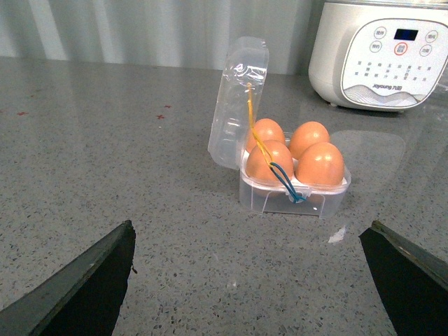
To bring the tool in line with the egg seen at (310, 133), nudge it right.
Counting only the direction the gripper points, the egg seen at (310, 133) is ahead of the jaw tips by 0.181 m.
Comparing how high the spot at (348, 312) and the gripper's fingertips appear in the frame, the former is lower.
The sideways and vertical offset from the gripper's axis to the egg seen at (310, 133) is 0.078 m to the right and 0.036 m down.
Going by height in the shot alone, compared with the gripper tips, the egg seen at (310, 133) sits higher.
